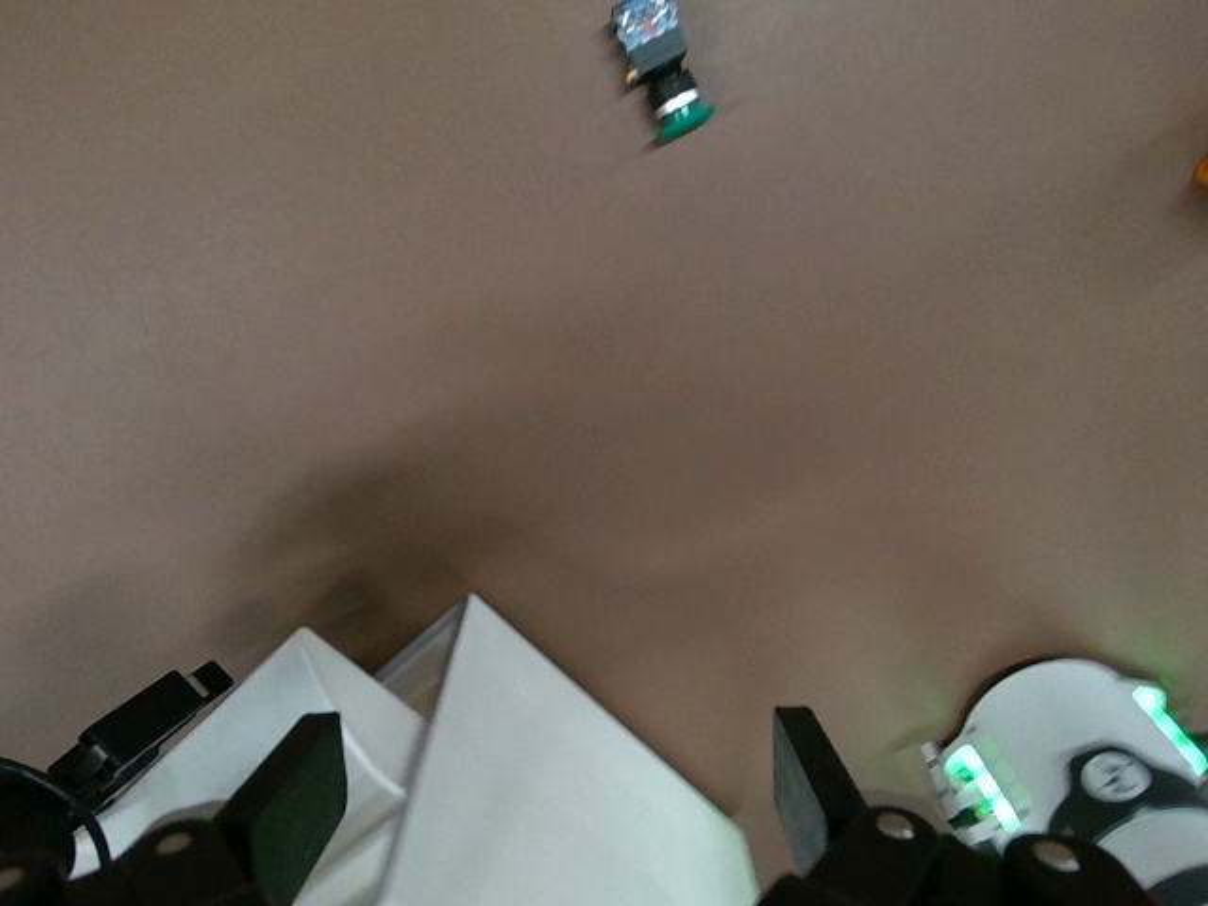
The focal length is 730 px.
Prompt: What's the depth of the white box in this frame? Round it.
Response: 44cm.

